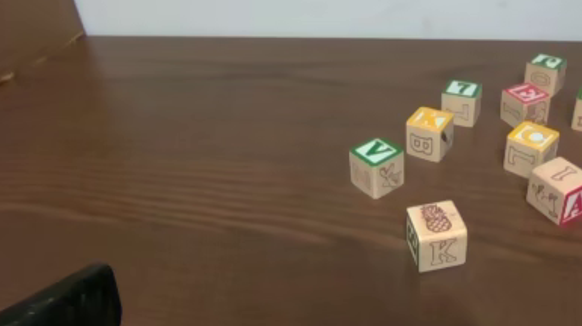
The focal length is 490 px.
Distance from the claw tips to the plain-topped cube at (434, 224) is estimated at 210 mm.
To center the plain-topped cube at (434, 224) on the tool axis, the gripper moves 50 mm to the right and 115 mm down.
